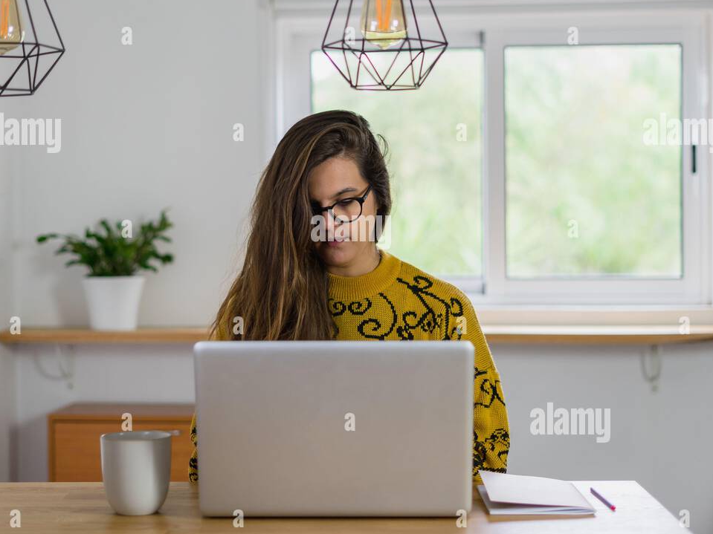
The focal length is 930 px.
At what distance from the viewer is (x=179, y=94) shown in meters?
3.09

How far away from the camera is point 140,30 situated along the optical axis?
122 inches

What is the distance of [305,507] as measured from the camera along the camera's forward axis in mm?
1273

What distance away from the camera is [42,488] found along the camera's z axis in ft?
4.93

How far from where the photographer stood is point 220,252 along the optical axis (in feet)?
10.2

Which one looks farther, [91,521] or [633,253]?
[633,253]

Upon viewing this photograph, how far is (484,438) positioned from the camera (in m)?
1.69

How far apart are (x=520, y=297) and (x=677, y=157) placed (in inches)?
27.7

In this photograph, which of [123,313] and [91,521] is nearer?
[91,521]

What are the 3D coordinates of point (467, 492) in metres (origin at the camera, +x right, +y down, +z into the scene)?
(0.15, 0.31, 1.27)

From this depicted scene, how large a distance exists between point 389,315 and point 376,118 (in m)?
1.49

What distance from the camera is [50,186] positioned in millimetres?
3134

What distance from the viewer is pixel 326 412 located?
48.6 inches

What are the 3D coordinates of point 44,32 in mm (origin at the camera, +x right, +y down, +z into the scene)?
(-1062, -799, 3152)

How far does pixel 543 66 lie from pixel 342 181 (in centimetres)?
160

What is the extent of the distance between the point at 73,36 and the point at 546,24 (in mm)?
1584

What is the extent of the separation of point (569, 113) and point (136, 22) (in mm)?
1481

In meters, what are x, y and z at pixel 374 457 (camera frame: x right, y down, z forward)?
(0.02, 0.26, 1.25)

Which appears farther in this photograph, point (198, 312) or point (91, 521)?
point (198, 312)

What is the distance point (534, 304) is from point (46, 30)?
1.90 metres

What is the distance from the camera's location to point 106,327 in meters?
3.00
